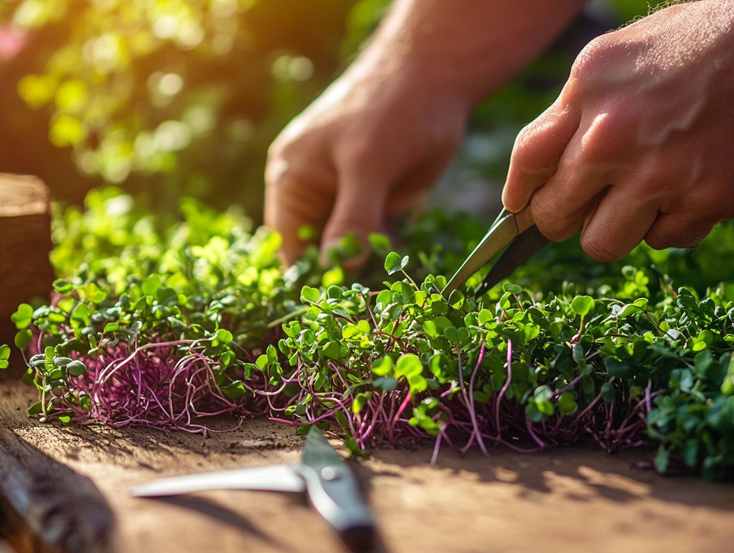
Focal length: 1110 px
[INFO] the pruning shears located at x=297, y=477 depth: 44 cm.
